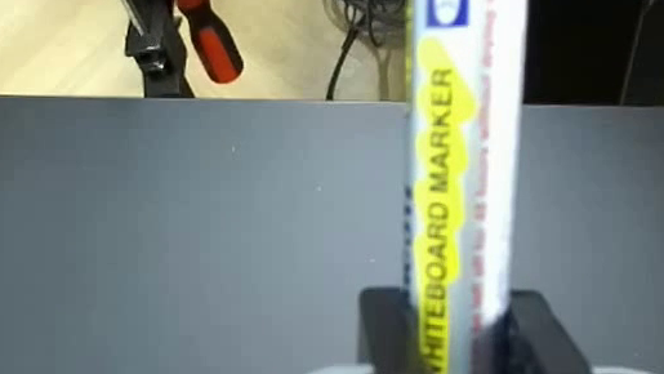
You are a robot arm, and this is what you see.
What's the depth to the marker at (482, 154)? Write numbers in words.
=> Fifteen centimetres.
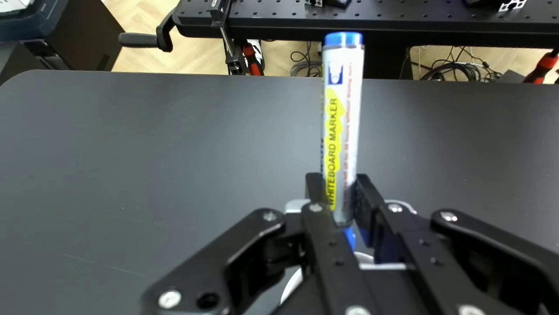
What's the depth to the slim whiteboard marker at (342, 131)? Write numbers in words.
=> Fifteen centimetres.
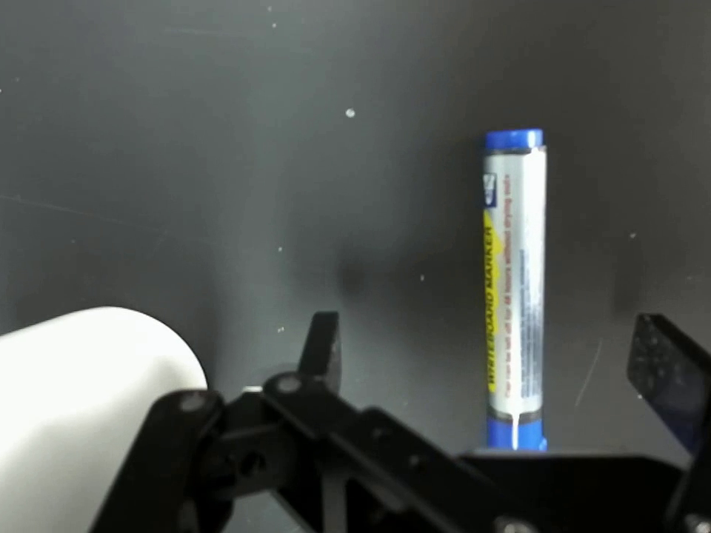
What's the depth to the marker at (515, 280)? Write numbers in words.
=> Sixteen centimetres.
